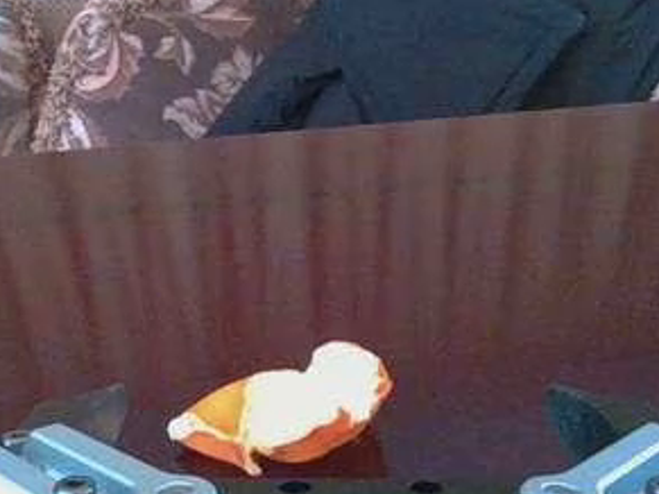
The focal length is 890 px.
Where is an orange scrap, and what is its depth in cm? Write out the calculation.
Position in the image: (286, 409)
Edge pixels: (197, 452), (388, 374)
Size in pixels = sqrt((388 - 197)^2 + (452 - 374)^2) = 206 px
Actual size ≈ 5.4 cm
Distance = focal length * actual size / size in pixels = 890 * 5.4 / 206 = 23.3 cm
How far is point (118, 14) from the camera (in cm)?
127.2
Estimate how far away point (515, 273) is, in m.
0.306
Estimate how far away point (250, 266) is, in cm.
31.7
